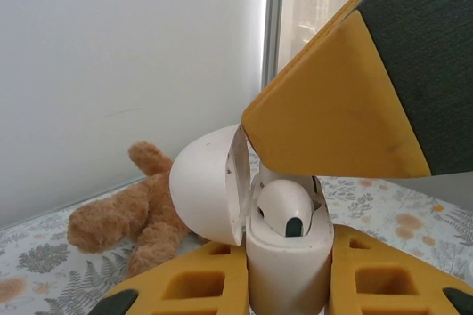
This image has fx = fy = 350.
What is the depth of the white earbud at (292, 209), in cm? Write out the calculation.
Actual span ~ 1.3 cm
Opposite edges: (258, 202), (312, 213)
Span in pixels = sqrt((312 - 258)**2 + (213 - 202)**2) = 55 px
Depth = focal length * actual span / span in pixels = 350 * 1.3 / 55 = 8.3 cm
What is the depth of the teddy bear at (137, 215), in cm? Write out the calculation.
Actual span ~ 10.8 cm
Opposite edges: (113, 194), (176, 250)
Span in pixels = sqrt((176 - 113)**2 + (250 - 194)**2) = 84 px
Depth = focal length * actual span / span in pixels = 350 * 10.8 / 84 = 45.0 cm
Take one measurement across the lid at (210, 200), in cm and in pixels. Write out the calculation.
Actual span ~ 2.6 cm
Opposite edges: (210, 133), (210, 239)
Span in pixels = 239 - 133 = 106 px
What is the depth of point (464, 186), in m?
0.77
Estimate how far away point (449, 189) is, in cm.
79.2
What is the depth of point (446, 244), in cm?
56.1
